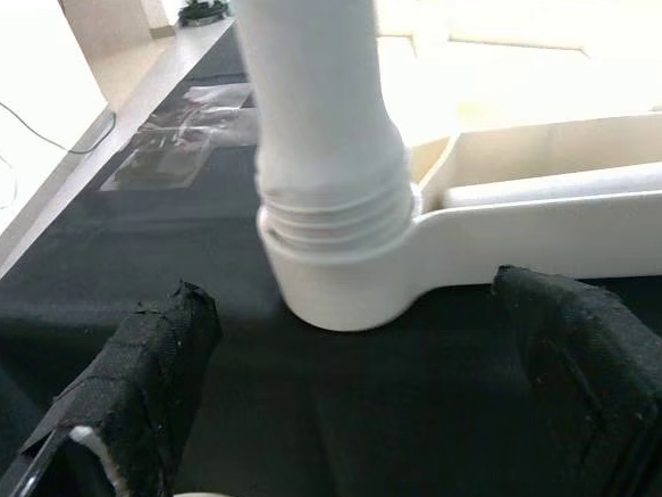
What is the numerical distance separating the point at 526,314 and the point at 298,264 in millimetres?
92

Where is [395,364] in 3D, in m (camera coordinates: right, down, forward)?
(0.025, 0.045, 0.180)

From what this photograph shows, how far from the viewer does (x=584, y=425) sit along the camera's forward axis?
0.071 m

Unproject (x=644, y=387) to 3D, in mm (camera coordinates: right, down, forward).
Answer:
(41, 18, 60)

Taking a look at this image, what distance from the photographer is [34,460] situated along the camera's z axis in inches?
2.15

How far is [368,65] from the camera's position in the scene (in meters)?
0.135

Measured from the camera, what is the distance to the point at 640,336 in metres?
0.067

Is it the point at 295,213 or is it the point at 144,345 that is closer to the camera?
the point at 144,345

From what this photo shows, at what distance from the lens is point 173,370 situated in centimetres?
7.6

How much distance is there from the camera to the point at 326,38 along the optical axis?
123 mm

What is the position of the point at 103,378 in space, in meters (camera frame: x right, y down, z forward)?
(-0.032, 0.019, 0.066)

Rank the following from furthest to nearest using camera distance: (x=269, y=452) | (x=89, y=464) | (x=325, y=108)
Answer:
(x=269, y=452) → (x=325, y=108) → (x=89, y=464)

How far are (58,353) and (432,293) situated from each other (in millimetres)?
167

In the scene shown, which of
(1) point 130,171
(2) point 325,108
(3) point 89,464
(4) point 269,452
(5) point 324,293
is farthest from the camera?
(1) point 130,171

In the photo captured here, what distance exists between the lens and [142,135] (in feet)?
1.151

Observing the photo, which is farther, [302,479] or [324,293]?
[302,479]

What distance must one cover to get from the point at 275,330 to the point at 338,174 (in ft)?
0.253

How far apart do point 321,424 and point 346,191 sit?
11.1cm

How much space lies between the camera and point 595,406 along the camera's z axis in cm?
6.8

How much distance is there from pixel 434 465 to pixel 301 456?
0.203 feet

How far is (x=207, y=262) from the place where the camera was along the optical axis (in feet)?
0.734

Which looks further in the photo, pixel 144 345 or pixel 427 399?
pixel 427 399

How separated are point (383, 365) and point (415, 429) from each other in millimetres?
33
